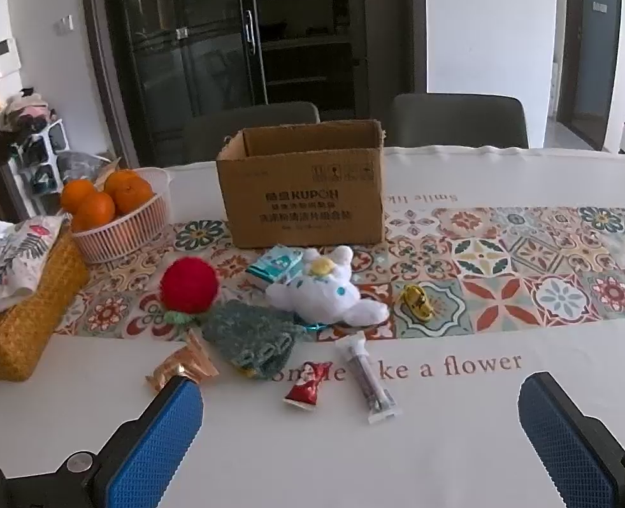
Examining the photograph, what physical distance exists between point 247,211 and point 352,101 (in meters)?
3.15

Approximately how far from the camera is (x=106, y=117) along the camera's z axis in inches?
68.69

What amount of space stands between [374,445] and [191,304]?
10.70 inches

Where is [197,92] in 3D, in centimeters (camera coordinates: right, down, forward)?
(-58.0, -79.1, 176.5)

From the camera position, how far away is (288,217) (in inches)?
22.29

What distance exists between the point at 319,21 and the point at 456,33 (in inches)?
87.87

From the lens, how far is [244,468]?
1.066 ft

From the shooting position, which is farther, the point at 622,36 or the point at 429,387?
the point at 622,36

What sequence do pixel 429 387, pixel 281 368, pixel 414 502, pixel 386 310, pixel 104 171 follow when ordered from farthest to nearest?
pixel 104 171
pixel 386 310
pixel 281 368
pixel 429 387
pixel 414 502

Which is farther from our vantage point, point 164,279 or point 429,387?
point 164,279

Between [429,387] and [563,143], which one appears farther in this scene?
[563,143]

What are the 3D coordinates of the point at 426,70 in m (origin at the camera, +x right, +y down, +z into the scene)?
(0.466, -0.789, 1.495)

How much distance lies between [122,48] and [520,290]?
201.9 cm

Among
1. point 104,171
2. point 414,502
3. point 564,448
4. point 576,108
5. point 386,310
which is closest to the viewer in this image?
point 564,448

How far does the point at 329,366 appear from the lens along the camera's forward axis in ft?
1.35

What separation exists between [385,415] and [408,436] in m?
0.03

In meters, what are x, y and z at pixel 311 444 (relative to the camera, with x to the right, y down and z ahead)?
(-0.004, 0.178, 0.338)

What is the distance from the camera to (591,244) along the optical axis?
0.52 metres

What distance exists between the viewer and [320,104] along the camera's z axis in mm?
3436

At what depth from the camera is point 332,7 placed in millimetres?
3113

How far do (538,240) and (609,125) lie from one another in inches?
112.21

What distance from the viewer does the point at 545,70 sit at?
139.9 centimetres

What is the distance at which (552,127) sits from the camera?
10.101 ft
